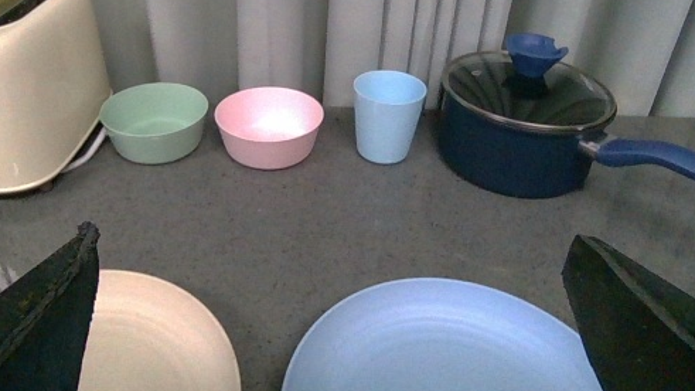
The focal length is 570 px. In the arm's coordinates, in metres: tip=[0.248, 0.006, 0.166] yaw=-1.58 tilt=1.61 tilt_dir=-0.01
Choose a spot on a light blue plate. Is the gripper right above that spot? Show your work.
Light blue plate: at (419, 366)
Spot straight below the gripper: below the image
Gap right in the image ≈ 0.080 m
Gap up in the image ≈ 0.188 m
Image right, in the arm's axes = (cos(yaw), sin(yaw)) = (cos(-1.58), sin(-1.58)) = (-0.009, -1.000)
Image up, in the arm's axes = (-sin(yaw), cos(yaw)) = (1.000, -0.009)
Move = gap right × image right + gap up × image up = 0.080 × (-0.009, -1.000) + 0.188 × (1.000, -0.009) = (0.187, -0.082) m
New position = tip + move = (0.248, 0.006) + (0.187, -0.082) = (0.435, -0.076) m
Length of the move = √(0.187² + (-0.082)²) = 0.204 m
Lined up (within 0.02 m)? 0.204 ≥ 0.02, so no
